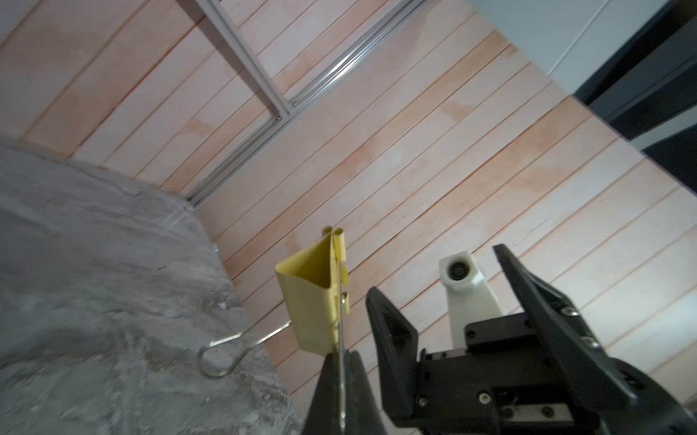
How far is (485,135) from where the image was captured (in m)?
0.613

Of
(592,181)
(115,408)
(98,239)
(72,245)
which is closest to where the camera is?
(115,408)

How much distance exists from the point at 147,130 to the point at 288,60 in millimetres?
355

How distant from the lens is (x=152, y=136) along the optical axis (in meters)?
0.535

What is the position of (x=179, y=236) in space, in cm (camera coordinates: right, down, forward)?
(-37.7, 2.9, 56.5)

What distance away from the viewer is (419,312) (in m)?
0.585

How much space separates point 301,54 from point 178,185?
464mm

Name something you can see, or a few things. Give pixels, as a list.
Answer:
- yellow binder clip (313,301)

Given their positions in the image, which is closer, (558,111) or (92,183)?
(92,183)

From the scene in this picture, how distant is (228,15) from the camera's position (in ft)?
1.527

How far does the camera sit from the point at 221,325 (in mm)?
509

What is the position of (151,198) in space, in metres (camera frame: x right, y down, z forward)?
(-0.437, -0.052, 0.558)

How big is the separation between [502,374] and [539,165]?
0.605m

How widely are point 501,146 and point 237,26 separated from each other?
2.111 feet

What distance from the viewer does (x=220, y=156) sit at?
0.689m

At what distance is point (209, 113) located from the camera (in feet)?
1.899

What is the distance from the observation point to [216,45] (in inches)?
19.11

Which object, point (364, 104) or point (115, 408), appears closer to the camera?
point (115, 408)
